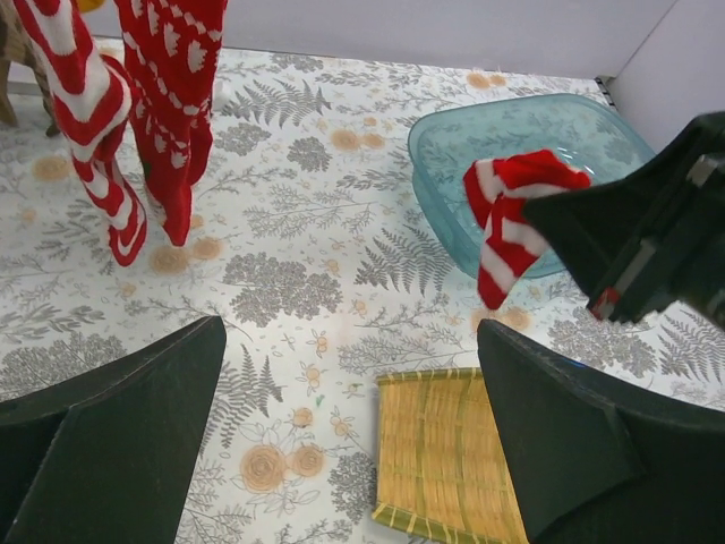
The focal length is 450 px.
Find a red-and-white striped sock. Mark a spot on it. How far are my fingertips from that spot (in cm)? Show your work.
Where the fingertips would meet: pixel (349, 330), depth ≈ 14.9 cm
Red-and-white striped sock: pixel (500, 186), depth ≈ 28.3 cm
Forward = object depth - fingertip depth = 28.3 - 14.9 = 13.4 cm
Right of the fingertips ≈ 9.5 cm
Down from the fingertips ≈ -7.5 cm
Straight-line distance = √(forward² + right² + down²) = √(13.4² + 9.5² + (-7.5)²) = 18.1 cm
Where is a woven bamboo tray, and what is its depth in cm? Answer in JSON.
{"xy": [444, 481], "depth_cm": 41.0}
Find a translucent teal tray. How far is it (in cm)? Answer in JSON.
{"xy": [580, 129], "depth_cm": 70.2}
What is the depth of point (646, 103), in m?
0.774
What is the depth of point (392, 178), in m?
0.599
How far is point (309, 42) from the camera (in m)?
0.694
